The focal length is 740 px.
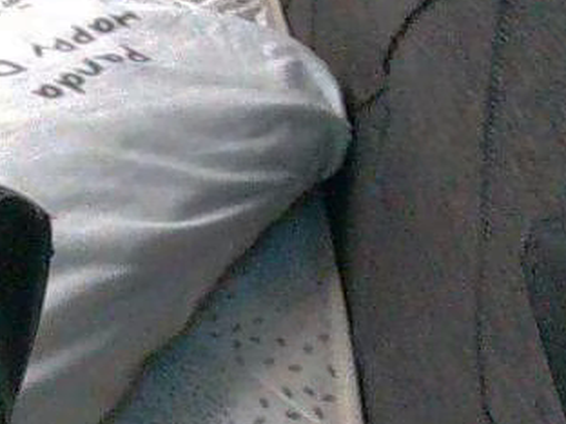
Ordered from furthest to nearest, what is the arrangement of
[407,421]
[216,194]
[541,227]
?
[216,194], [407,421], [541,227]

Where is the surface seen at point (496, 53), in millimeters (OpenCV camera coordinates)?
(83, -62, 293)

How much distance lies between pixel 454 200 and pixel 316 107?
0.740 feet

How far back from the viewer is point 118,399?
448 millimetres

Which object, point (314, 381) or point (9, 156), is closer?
point (9, 156)

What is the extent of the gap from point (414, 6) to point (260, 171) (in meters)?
0.162

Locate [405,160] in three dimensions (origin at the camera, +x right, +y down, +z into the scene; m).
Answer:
(0.066, -0.028, 0.408)

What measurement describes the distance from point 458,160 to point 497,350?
0.286 ft

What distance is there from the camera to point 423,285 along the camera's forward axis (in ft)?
1.230

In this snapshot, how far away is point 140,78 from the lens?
0.483m

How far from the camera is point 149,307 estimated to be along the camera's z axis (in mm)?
430

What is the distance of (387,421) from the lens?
16.99 inches

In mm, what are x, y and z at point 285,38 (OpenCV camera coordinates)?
(2, -134, 567)

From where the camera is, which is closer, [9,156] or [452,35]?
[452,35]

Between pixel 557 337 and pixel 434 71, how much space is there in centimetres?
27.9

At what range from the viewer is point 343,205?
558mm

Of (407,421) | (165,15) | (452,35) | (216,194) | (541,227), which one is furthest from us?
(165,15)

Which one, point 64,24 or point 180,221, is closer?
point 180,221

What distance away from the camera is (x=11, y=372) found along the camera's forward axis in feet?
0.280

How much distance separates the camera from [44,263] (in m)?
0.096

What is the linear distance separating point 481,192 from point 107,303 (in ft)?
0.692

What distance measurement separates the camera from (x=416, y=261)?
15.30 inches

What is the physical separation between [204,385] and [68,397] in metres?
0.124
